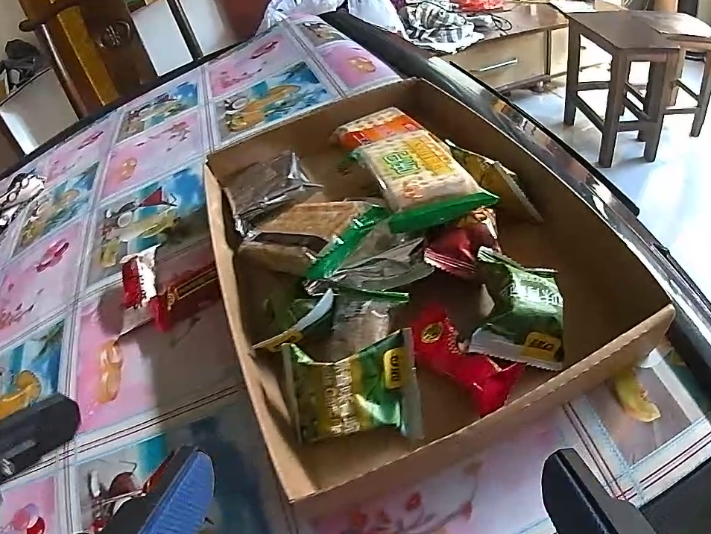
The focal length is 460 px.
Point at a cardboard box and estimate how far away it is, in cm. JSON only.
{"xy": [617, 312], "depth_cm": 23.3}
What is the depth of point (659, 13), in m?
1.233
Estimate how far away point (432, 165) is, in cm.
25.9
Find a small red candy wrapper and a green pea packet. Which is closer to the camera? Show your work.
Small red candy wrapper: pixel (452, 249), depth ≈ 24.4 cm
Green pea packet: pixel (522, 330), depth ≈ 21.4 cm
Comparison: 21.4 < 24.4
Answer: green pea packet
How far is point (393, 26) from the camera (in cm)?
129.3
